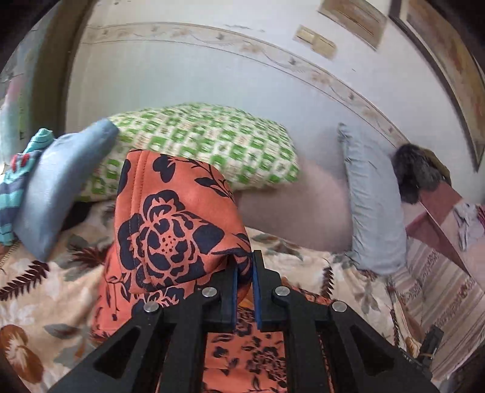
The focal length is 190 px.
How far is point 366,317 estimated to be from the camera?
1.313 feet

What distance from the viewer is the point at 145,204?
10.4cm

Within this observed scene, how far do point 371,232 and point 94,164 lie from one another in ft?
2.533

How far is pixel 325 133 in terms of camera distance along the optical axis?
70.3 cm

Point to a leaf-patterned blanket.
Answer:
(45,287)

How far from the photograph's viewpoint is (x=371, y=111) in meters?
0.622

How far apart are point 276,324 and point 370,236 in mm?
599

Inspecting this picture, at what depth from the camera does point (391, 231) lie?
52.7cm

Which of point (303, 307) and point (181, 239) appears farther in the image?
point (181, 239)

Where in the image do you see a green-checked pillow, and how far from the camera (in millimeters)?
[206,142], 389 millimeters

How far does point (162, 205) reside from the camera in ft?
0.342

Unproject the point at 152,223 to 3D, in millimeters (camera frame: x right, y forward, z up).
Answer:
(-53, 100, -9)

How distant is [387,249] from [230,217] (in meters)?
0.671

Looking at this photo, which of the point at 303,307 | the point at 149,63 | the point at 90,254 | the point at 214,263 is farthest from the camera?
the point at 149,63

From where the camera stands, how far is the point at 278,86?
0.599m

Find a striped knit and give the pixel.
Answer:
(12,196)

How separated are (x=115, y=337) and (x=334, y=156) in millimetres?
909

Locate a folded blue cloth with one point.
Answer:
(58, 181)

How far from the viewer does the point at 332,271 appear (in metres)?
0.511

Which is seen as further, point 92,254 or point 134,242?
point 92,254

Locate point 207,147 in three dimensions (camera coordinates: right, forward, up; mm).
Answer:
(-75, 386, 134)
